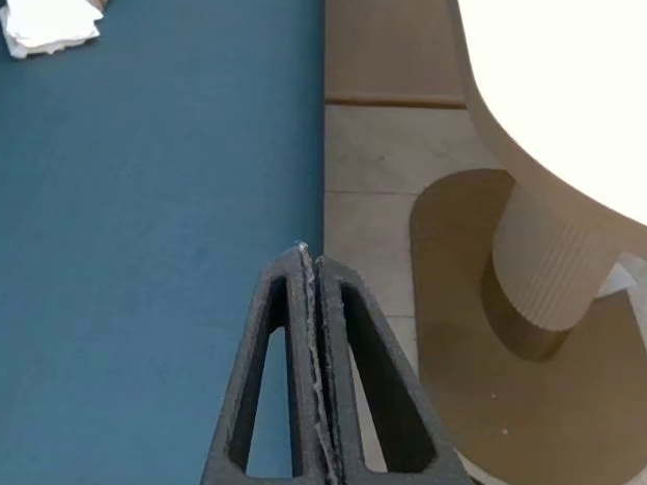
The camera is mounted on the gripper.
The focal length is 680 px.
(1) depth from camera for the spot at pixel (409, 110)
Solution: 158.3cm.
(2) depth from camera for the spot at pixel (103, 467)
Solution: 55.4cm.
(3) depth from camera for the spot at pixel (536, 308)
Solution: 105.4cm.
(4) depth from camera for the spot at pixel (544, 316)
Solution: 106.1cm.
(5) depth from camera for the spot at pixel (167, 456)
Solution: 56.5cm.
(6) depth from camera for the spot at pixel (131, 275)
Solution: 69.4cm.
